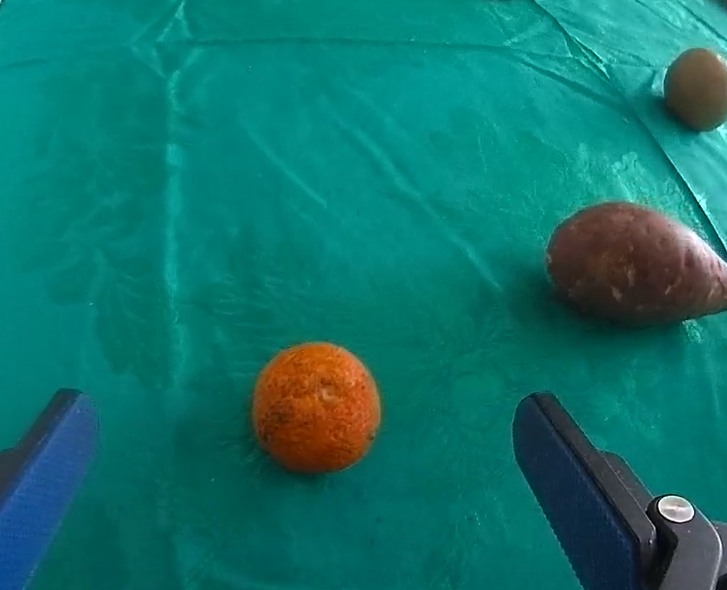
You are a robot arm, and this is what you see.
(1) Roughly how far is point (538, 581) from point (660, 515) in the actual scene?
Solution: 6.7 cm
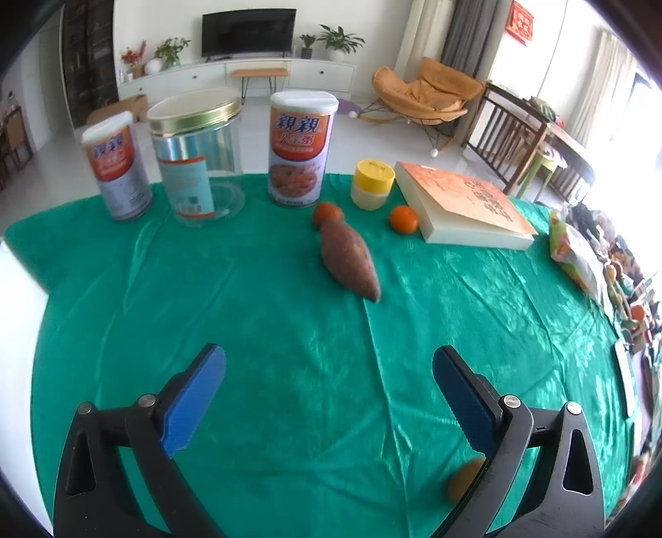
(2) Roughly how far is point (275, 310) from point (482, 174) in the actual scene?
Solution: 210.8 cm
